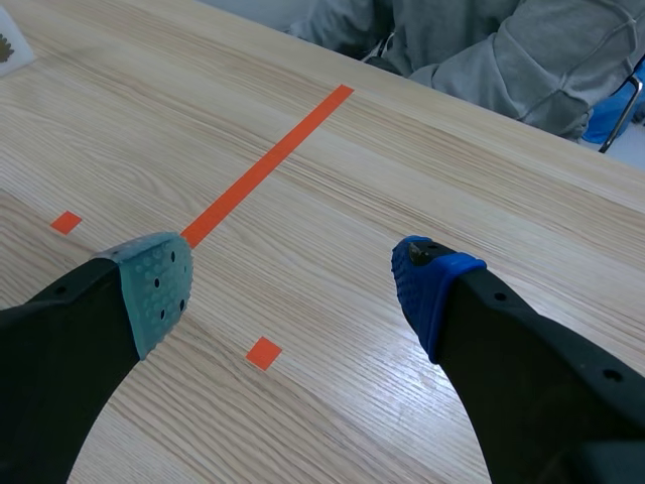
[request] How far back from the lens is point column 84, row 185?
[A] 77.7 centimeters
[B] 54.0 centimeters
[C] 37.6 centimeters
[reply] C
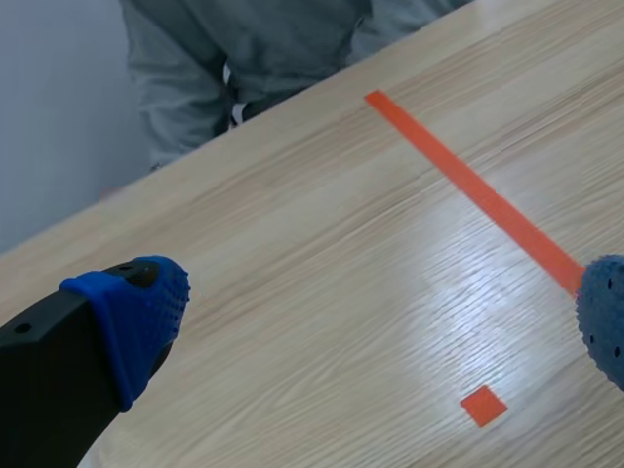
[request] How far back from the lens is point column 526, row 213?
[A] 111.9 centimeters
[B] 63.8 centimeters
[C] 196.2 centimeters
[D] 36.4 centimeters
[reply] D
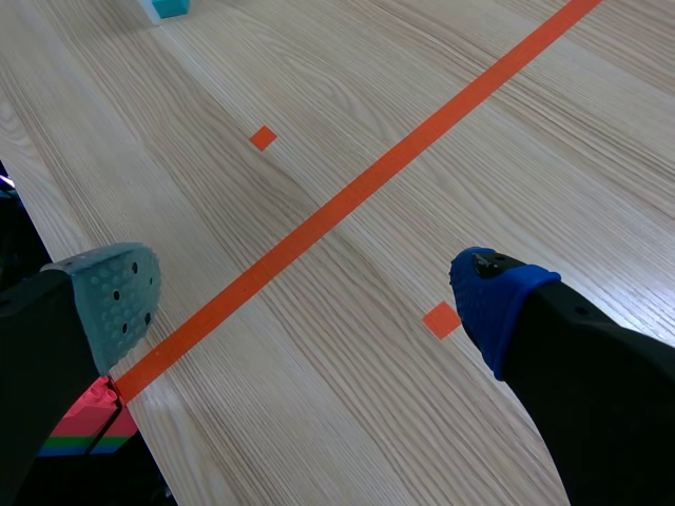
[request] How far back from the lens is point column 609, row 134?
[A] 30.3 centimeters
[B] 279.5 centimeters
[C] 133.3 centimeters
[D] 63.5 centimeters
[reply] A
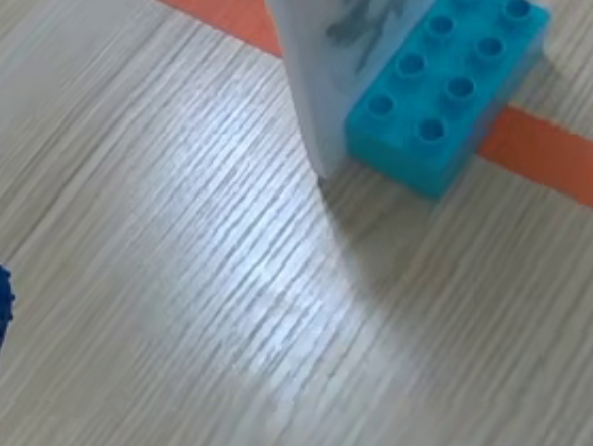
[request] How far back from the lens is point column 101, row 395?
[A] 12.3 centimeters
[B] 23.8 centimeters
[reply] B
